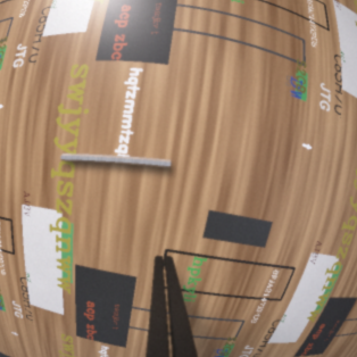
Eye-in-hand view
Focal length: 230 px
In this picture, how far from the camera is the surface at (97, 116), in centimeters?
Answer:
The surface at (97, 116) sits about 11.9 cm away.
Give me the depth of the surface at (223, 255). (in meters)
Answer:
The depth is 0.131 m.
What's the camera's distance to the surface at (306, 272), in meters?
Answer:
Roughly 0.135 m from the viewpoint.
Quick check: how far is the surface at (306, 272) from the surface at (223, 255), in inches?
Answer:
Looks like 2.7 in.
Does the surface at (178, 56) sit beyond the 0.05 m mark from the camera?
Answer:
Yes
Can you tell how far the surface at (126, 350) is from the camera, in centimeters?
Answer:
13.7 cm, roughly.
